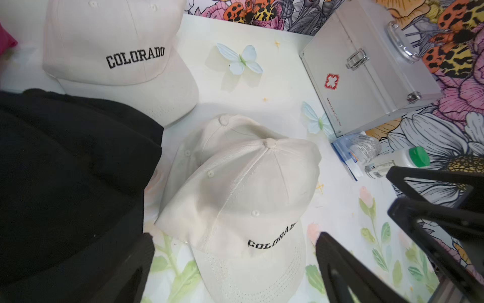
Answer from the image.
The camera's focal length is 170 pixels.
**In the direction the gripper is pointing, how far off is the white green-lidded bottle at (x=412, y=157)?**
Around 0.242 meters to go.

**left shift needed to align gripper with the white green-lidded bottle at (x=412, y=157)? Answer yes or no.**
no

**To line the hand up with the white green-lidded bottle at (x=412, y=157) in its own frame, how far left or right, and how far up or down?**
It's 0.364 meters right and 0.089 meters down in the gripper's frame.

